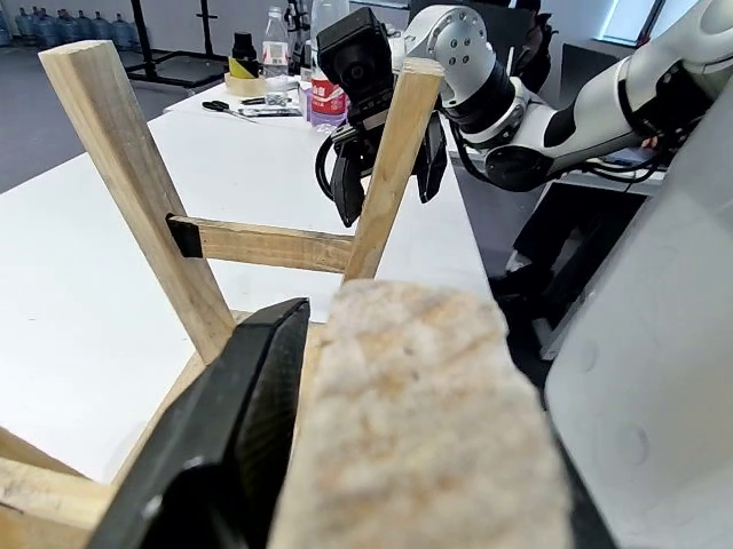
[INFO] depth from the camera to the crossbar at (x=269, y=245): 0.20 meters
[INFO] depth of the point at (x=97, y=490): 0.10 meters
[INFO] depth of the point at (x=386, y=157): 0.17 meters
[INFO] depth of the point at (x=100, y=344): 0.31 meters
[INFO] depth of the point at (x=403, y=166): 0.17 meters
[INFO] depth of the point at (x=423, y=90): 0.15 meters
